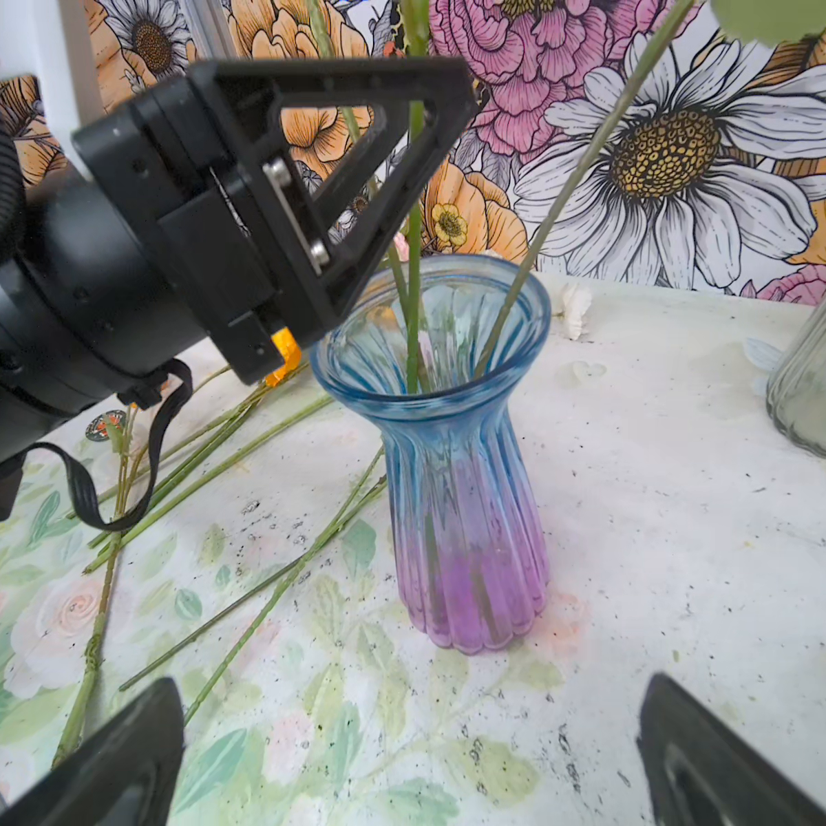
Would pulling the vase at column 467, row 531 toward the smooth stem at column 338, row 520 mean dragging it to the right in the image?
A. no B. yes
A
If I stand where the camera is, which way do I move my hand to go from the smooth stem at column 338, row 520 to the vase at column 467, row 531, left or right?
A. left B. right
B
